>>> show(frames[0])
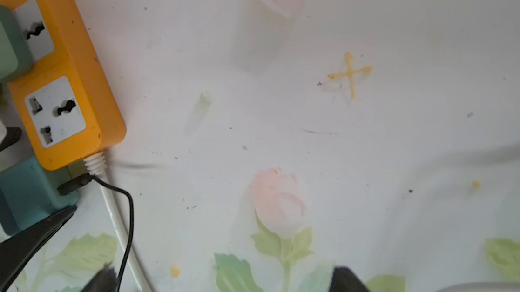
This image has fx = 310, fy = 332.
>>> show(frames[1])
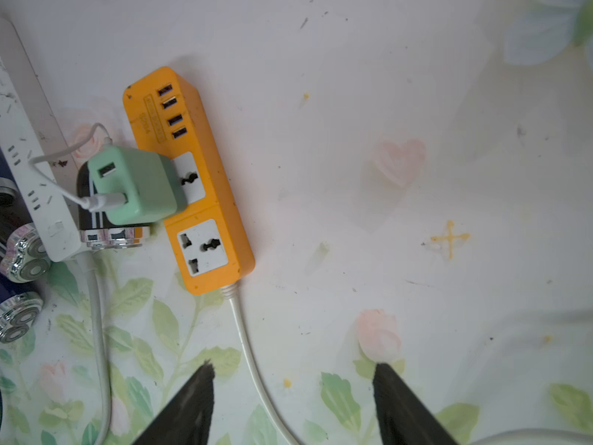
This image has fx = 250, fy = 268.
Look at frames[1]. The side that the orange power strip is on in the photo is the left.
